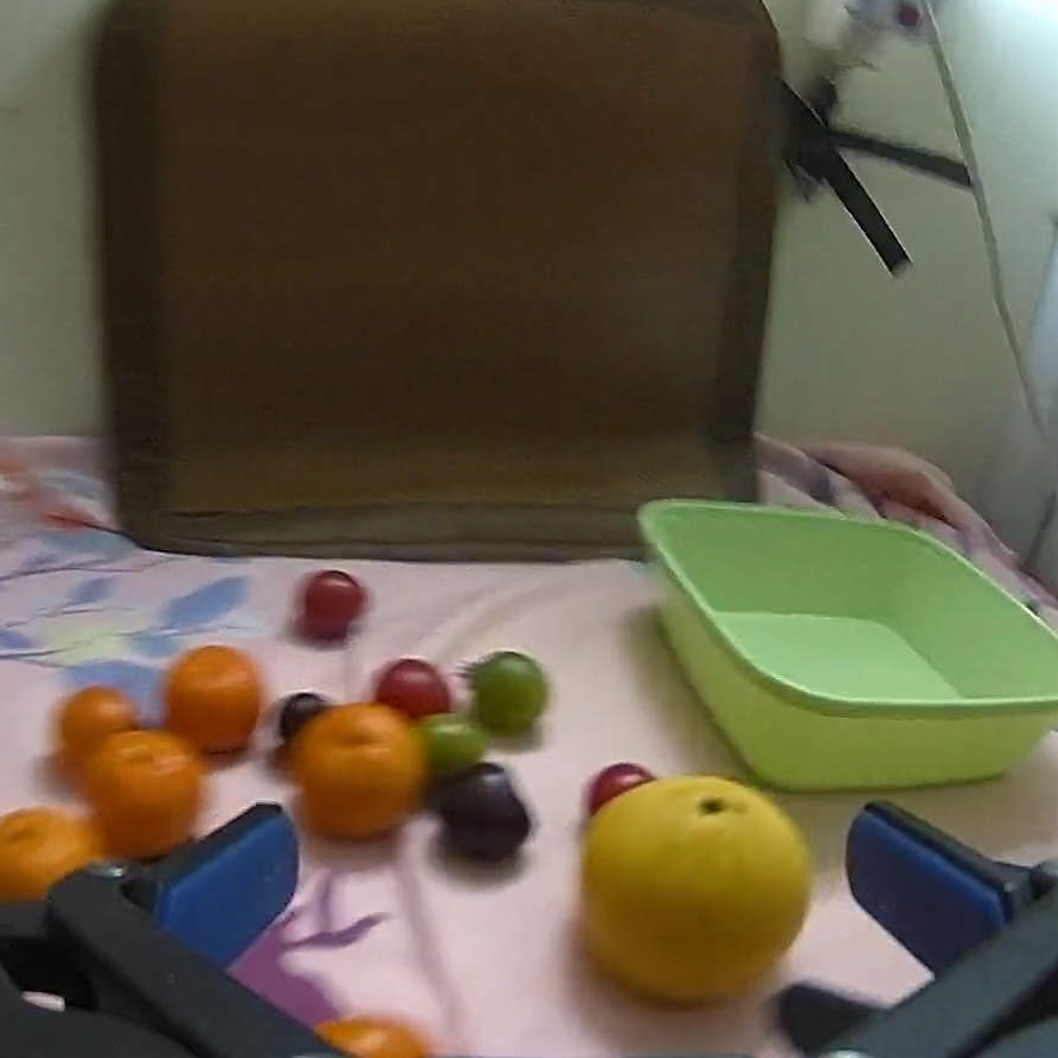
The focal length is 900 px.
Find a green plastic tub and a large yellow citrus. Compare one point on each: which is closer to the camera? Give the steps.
Green plastic tub: at (850, 654), depth ≈ 42.7 cm
Large yellow citrus: at (697, 876), depth ≈ 21.3 cm
Comparison: 21.3 < 42.7
Closer to the camera: large yellow citrus
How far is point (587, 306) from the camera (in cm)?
49.0
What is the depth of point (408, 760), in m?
0.261
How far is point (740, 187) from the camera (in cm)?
48.1
